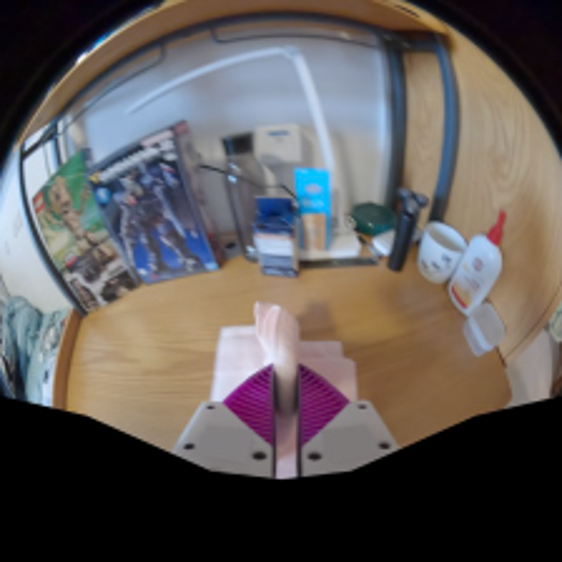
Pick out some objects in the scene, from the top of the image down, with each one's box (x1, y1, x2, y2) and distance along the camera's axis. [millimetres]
- white desk lamp: [125, 45, 361, 258]; 435 mm
- robot model kit box: [88, 123, 223, 284]; 294 mm
- white box: [253, 123, 304, 166]; 389 mm
- clear plastic container: [223, 133, 266, 261]; 338 mm
- light blue box: [294, 168, 331, 248]; 328 mm
- blue box: [294, 168, 331, 251]; 328 mm
- black electric shaver: [389, 188, 429, 271]; 286 mm
- blue box: [253, 196, 299, 276]; 348 mm
- dark green object: [349, 203, 396, 236]; 468 mm
- white cup: [416, 221, 467, 284]; 304 mm

